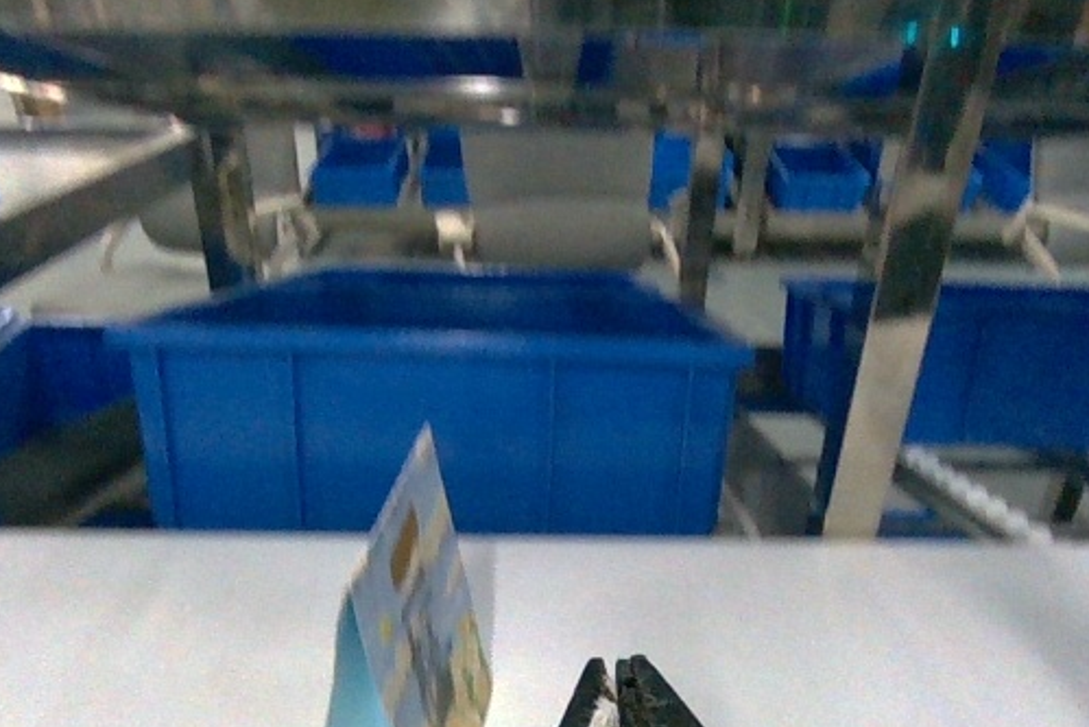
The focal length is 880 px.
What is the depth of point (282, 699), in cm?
47.3
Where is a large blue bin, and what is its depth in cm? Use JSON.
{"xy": [575, 396], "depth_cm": 64.2}
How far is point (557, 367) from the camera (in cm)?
63.2
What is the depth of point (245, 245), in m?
1.217
